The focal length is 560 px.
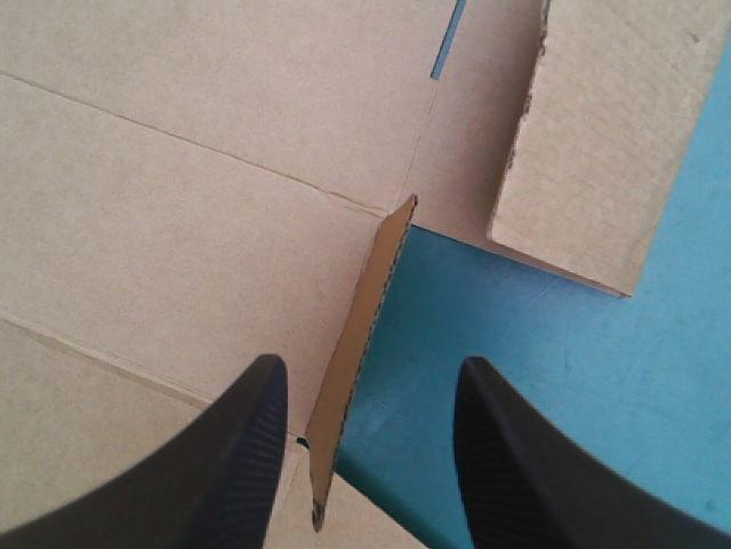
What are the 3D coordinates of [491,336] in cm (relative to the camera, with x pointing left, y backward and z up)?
(-5.3, -23.6, -3.7)

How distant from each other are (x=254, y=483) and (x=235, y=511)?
0.49 inches

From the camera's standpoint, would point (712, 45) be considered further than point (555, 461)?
Yes

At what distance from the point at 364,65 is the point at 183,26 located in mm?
84

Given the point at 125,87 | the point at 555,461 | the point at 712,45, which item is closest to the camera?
the point at 555,461

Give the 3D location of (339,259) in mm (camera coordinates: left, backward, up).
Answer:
(10, -243, -5)

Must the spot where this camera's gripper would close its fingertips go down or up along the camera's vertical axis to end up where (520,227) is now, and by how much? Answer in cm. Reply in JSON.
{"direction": "up", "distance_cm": 3.8}

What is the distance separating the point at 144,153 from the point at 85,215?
0.039 metres

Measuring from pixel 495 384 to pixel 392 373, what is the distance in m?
0.140

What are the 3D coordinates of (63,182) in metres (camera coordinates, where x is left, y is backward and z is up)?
(0.136, -0.258, 0.030)

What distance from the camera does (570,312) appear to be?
233 mm

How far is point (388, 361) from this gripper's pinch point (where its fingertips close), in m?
0.120

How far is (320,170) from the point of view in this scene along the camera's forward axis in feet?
0.805

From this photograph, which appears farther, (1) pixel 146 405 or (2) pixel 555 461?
(1) pixel 146 405

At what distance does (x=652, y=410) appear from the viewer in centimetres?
22.8

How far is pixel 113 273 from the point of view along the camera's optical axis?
0.832 feet

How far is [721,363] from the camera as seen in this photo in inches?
8.86

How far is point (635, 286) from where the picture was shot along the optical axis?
0.227 meters

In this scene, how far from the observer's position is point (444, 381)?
23.8cm

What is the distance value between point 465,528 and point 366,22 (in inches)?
8.55

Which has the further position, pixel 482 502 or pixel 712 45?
pixel 712 45

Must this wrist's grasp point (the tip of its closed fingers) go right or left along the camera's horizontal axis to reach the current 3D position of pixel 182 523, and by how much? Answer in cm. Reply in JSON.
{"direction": "left", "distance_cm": 2.1}

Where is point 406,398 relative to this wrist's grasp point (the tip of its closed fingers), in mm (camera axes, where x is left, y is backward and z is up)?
(-16, -117, -32)

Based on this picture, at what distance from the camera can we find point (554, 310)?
23.3 cm

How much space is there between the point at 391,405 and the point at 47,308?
0.525 feet

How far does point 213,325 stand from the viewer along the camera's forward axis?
24.8 cm

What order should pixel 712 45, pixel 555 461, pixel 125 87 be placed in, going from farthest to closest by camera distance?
1. pixel 125 87
2. pixel 712 45
3. pixel 555 461
